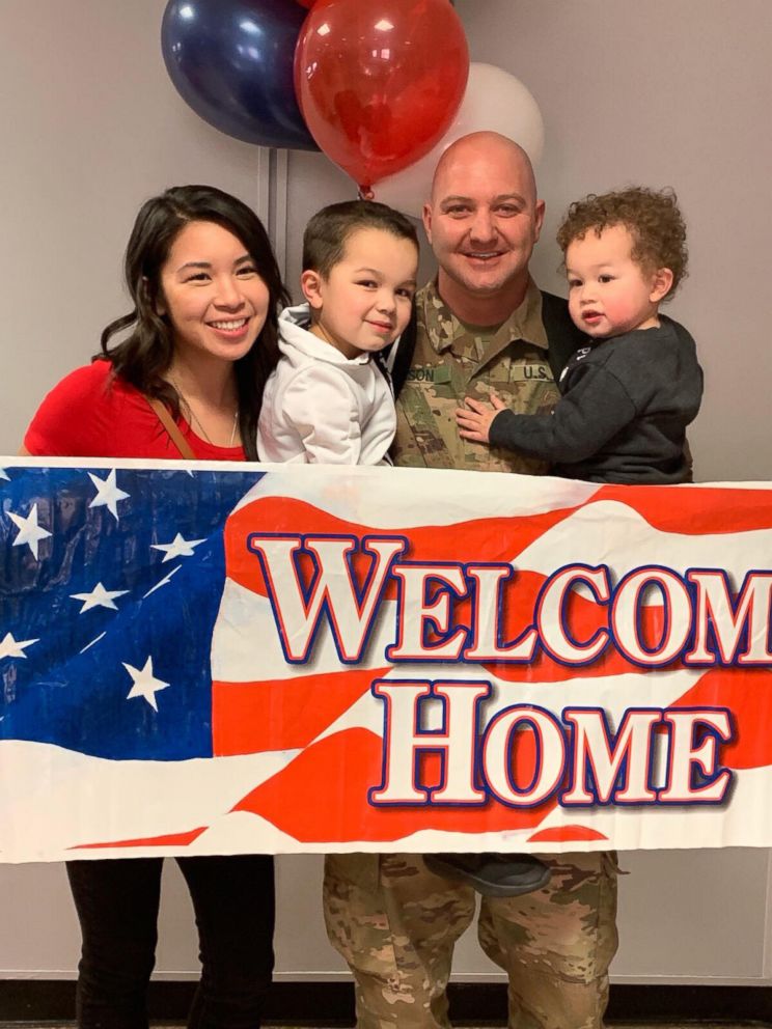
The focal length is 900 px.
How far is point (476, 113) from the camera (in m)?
1.58
